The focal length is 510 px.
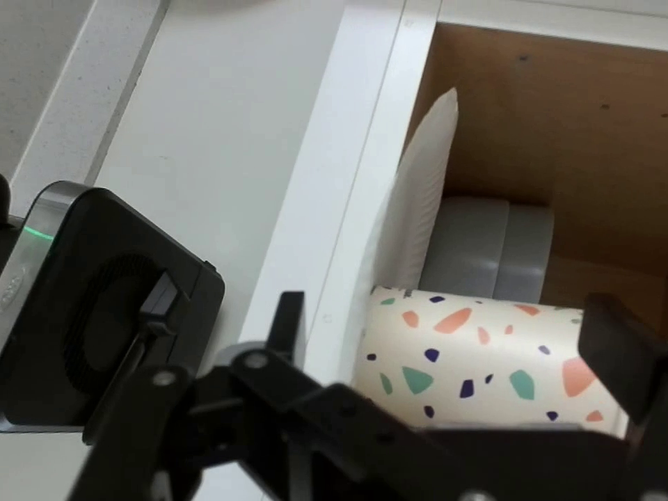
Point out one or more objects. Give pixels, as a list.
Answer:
- dish (416, 195)
- cup (474, 354)

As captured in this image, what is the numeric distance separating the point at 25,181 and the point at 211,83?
0.900ft

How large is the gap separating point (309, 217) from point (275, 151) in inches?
16.86

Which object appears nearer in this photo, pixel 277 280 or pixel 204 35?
pixel 277 280

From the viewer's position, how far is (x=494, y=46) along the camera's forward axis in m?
0.265

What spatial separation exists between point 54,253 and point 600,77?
341mm

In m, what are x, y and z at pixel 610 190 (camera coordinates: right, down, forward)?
(0.205, -0.045, 0.374)

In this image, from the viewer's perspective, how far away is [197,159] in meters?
0.668

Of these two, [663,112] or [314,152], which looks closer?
[314,152]

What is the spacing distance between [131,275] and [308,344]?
233 millimetres

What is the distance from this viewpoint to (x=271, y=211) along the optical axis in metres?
0.631

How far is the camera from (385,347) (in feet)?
0.732

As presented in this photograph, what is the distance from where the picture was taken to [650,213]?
388 mm

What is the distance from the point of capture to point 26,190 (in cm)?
67.4

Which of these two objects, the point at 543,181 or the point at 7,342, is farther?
the point at 543,181

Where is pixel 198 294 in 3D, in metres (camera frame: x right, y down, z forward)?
(-0.136, 0.045, 0.516)

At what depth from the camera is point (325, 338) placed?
0.747 feet

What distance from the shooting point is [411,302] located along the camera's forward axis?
233 millimetres
